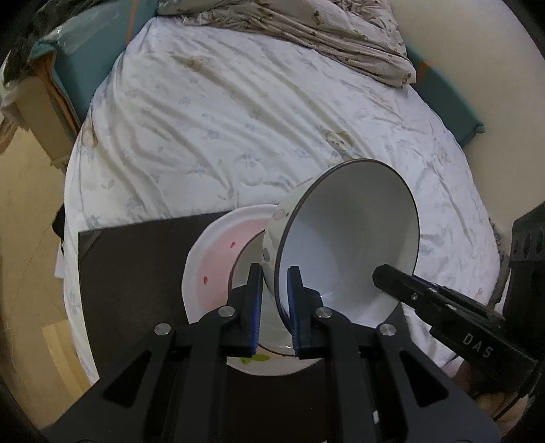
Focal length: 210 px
In the actual world, the pink-centred white scalloped plate located at (218, 259) is how far from the point at (430, 346) (mm)? Answer "not visible" if you can't see it.
448 millimeters
Point to a bed. Answer "not visible" if you can't see it.
(273, 118)
What's the depth of the black square board located at (129, 272) in this frame (mm)? Answer "not visible" if you can't see it.
213 millimeters
Could you check if the point at (178, 272) is closer to the camera than 100 millimeters?
no
